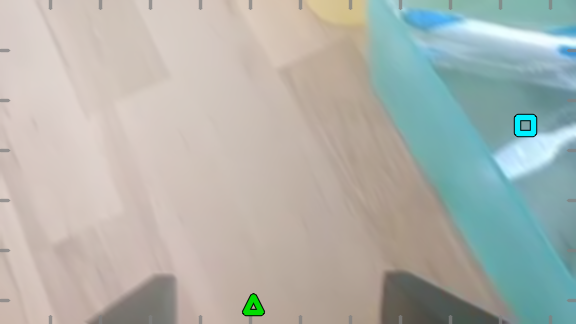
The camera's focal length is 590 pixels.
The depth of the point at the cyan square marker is 10.4 inches.
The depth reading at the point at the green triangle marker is 9.3 inches.
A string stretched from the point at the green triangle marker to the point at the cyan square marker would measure 5.5 inches.
